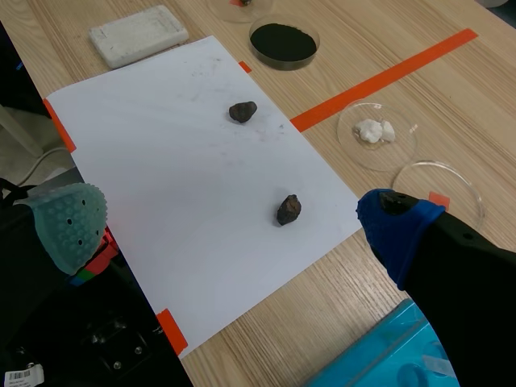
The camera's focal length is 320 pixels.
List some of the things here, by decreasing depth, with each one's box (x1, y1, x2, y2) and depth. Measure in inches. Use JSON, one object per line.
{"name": "clear glass petri dish", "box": [249, 14, 320, 71], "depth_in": 16.3}
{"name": "dark green powder", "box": [251, 23, 317, 61], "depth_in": 15.4}
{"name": "white rectangular block", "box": [89, 6, 189, 69], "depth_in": 14.3}
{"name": "white chunk", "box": [381, 120, 395, 142], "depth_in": 13.2}
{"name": "clear glass petri dish", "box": [337, 102, 418, 172], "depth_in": 13.2}
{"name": "white chunk", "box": [355, 119, 383, 144], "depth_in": 13.1}
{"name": "dark brown rock", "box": [229, 102, 257, 123], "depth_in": 13.0}
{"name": "clear glass petri dish", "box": [392, 160, 485, 231], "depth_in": 12.8}
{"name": "white paper sheet", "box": [48, 37, 360, 356], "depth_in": 11.9}
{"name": "dark brown rock", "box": [277, 194, 302, 226], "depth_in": 11.1}
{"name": "blue plastic container", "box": [306, 299, 459, 387], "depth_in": 9.6}

